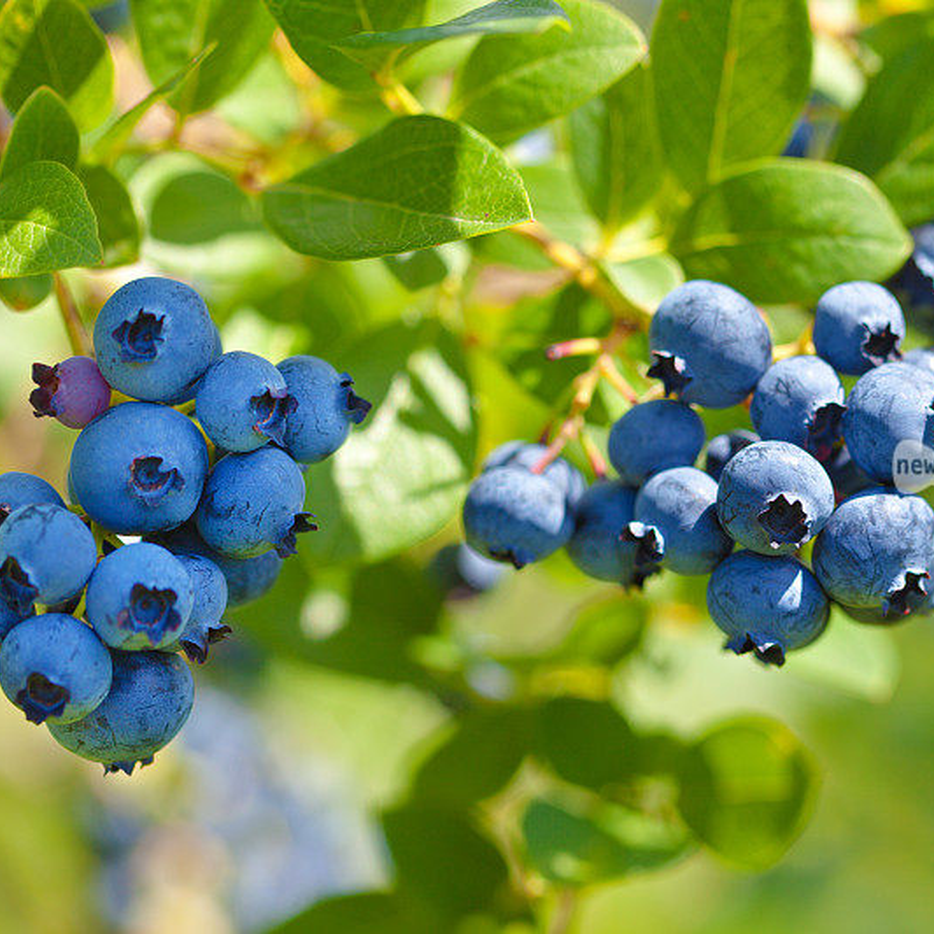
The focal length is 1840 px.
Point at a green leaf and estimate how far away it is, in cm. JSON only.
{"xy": [400, 193], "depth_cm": 21.2}
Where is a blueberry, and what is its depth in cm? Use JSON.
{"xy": [134, 712], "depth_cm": 19.2}
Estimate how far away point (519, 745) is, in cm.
28.7
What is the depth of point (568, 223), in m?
0.259
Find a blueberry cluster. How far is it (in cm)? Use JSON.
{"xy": [838, 419], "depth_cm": 21.5}
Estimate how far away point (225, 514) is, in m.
0.196
